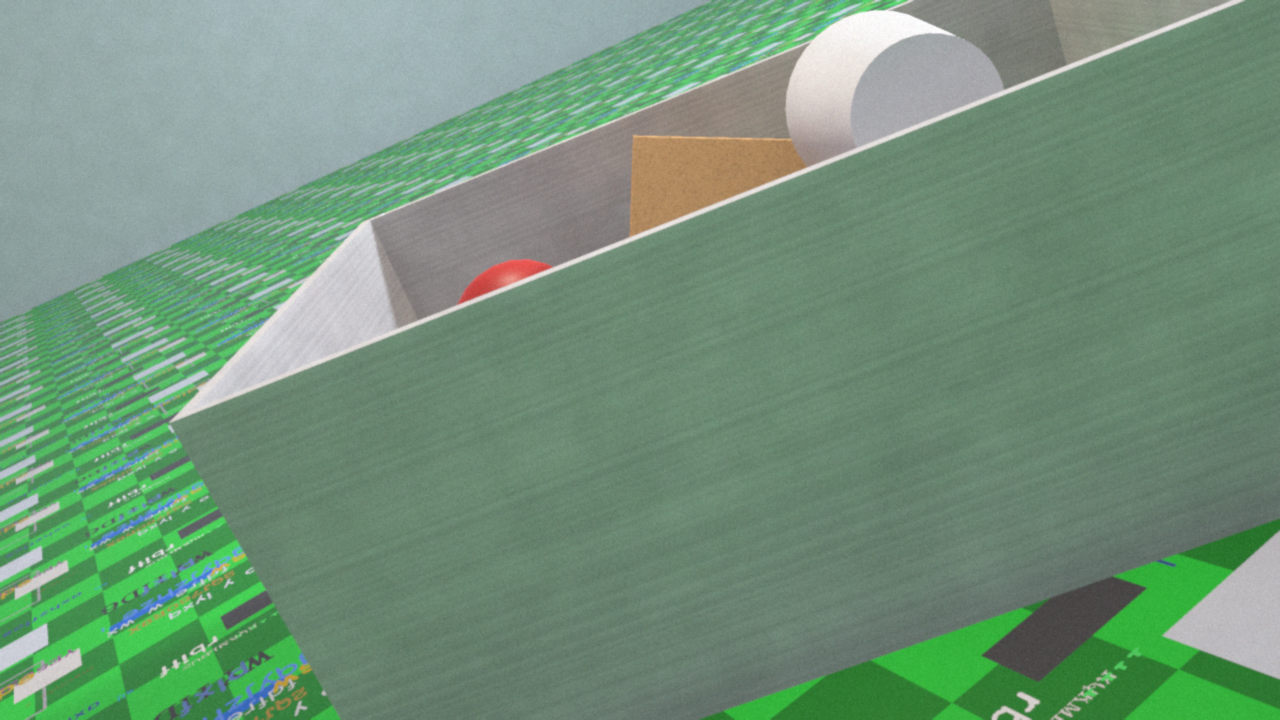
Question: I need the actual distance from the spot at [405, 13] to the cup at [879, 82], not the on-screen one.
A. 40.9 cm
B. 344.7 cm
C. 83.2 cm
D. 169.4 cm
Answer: B. 344.7 cm

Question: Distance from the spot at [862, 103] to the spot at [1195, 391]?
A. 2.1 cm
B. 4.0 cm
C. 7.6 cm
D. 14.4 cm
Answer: D. 14.4 cm

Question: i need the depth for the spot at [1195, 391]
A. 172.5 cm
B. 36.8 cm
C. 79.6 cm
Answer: B. 36.8 cm

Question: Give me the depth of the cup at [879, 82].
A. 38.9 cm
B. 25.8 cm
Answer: A. 38.9 cm

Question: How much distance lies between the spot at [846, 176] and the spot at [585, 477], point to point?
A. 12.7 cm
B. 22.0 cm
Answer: A. 12.7 cm

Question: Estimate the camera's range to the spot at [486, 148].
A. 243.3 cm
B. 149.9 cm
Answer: A. 243.3 cm

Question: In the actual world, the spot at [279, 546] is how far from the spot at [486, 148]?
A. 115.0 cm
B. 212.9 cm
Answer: B. 212.9 cm

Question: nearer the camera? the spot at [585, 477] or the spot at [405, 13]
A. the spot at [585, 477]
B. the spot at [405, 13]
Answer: A. the spot at [585, 477]

